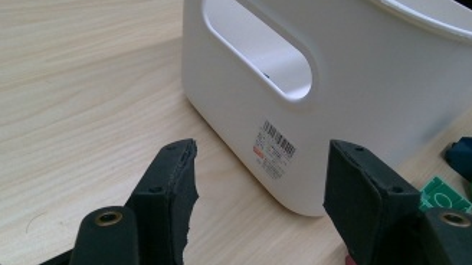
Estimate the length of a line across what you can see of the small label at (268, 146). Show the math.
Actual size ≈ 2.4 cm
Edges: (258, 136), (286, 165)
Size in the image = √((286 - 258)² + (165 - 136)²) = 40 px
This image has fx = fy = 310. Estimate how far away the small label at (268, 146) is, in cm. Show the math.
Distance = focal length · actual size / size in the image = 310 · 2.4 / 40 = 18.6 cm
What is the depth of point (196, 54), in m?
0.207
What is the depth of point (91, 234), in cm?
6.5
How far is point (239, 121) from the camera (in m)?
0.198
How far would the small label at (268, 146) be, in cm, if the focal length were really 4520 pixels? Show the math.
Distance = focal length · actual size / size in the image = 4520 · 2.4 / 40 = 271.2 cm
